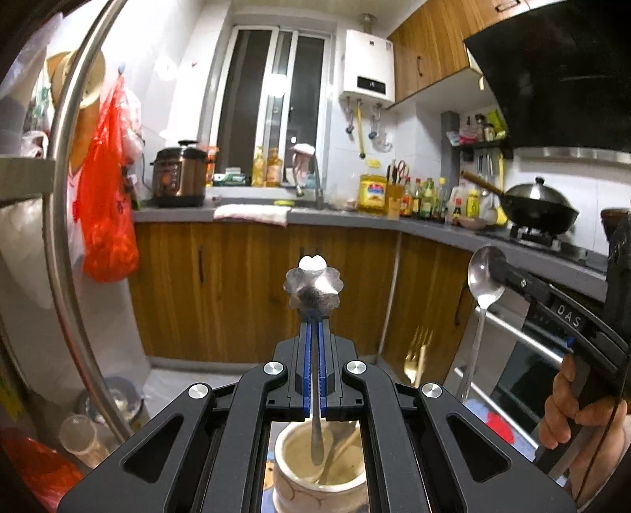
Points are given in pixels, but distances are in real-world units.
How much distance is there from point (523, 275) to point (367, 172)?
141.8cm

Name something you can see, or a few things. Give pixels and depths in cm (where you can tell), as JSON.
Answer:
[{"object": "flower spoon", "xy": [314, 291], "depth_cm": 13.0}, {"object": "jar", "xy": [316, 480]}, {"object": "plain spoon", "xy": [484, 278], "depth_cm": 17.8}]

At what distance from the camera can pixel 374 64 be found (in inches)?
45.18

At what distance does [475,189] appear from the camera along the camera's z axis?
3.619 ft

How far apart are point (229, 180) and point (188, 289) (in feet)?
2.48

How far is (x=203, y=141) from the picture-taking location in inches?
52.87

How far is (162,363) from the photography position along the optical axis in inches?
37.83

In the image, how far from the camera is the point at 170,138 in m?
1.05

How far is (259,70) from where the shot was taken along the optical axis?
4.242 ft

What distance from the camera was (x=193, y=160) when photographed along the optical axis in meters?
0.89

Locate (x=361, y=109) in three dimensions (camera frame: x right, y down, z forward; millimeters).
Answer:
(299, -987, 1341)

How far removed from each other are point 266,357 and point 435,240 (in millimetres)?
878

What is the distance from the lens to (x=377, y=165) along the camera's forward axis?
1346 millimetres

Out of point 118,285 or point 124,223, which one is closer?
point 124,223

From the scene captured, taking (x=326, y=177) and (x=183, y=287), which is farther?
(x=326, y=177)

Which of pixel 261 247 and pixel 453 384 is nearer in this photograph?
pixel 453 384

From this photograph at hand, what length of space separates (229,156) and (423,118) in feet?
4.13

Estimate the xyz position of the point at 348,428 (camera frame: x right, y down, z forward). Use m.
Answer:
(0.028, 0.146, 0.175)
